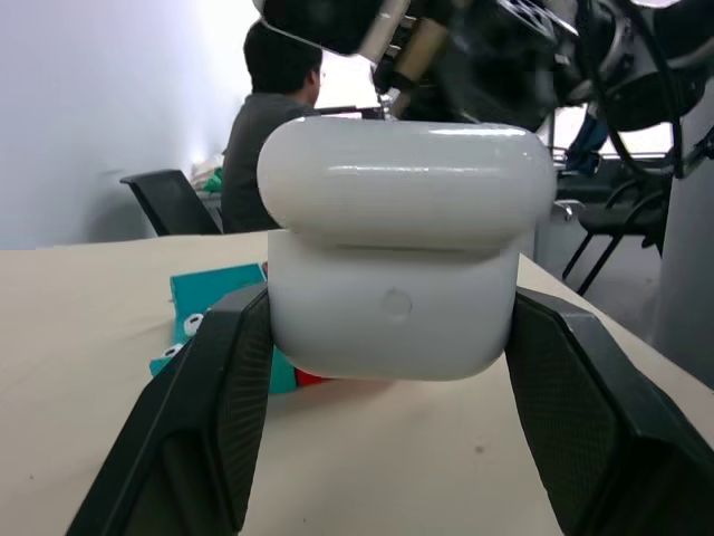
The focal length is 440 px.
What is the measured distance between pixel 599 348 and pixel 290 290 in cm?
5.4

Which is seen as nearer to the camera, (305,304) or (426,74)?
(305,304)

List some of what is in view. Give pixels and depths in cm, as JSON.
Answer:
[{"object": "case", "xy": [407, 285], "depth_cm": 8.3}]

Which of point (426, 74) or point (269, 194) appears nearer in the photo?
point (269, 194)

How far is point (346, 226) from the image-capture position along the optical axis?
0.256 ft

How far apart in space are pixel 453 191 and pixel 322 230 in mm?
24

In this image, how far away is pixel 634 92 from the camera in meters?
0.271

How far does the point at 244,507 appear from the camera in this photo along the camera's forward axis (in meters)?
0.073

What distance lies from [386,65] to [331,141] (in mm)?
106

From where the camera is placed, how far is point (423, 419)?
26.1 cm

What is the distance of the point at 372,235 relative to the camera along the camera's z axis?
0.259ft

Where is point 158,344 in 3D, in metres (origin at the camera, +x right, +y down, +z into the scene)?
(-0.171, 0.065, 0.382)

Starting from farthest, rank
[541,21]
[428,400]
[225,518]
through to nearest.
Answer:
[428,400]
[541,21]
[225,518]

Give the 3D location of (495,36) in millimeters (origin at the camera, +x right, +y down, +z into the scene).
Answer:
(49, -81, 149)

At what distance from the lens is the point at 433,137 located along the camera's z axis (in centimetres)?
7.8

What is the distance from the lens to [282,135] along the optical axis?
0.263 feet

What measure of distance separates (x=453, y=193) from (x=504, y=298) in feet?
0.080

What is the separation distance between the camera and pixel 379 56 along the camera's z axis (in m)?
0.166
